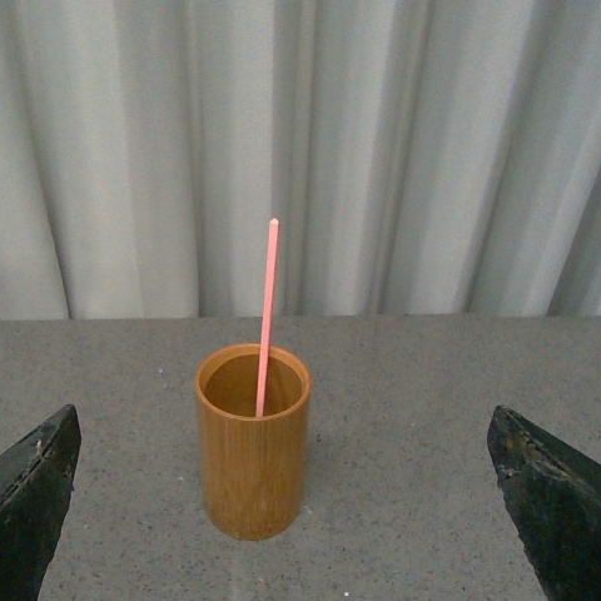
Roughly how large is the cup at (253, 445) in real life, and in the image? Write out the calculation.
True size ~ 14.7 cm
Endpoints: (253, 343), (253, 539)
Size in the image = 539 - 343 = 196 px
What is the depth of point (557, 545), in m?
0.081
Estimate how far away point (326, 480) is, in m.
0.424
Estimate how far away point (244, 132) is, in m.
0.543
